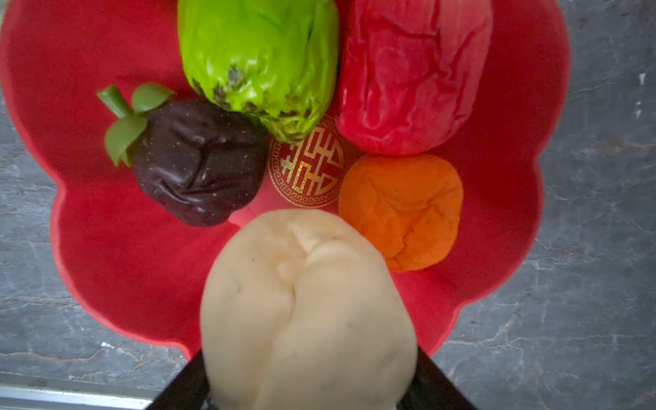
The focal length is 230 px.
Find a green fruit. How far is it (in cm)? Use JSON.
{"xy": [259, 64], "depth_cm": 7.9}
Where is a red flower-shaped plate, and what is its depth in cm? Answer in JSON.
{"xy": [106, 248], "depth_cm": 11.3}
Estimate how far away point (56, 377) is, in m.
0.169
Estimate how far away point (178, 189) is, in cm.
9.4
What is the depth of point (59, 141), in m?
0.096
